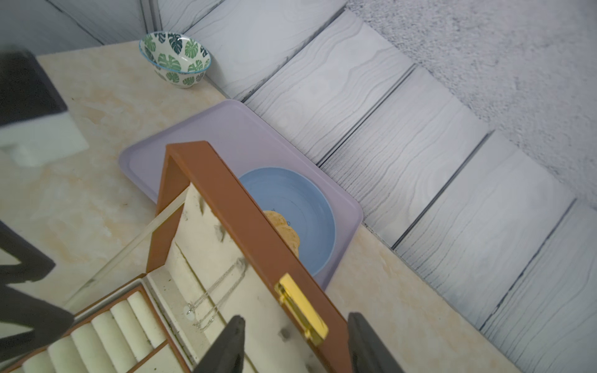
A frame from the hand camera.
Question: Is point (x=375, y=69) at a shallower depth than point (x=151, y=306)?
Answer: nope

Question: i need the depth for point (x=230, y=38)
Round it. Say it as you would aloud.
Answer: forty-one centimetres

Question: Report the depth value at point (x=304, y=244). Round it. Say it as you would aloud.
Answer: thirty-five centimetres

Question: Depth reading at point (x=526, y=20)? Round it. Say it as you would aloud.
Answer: twenty-five centimetres

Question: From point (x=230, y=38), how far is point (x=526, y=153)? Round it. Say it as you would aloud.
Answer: fifty-four centimetres

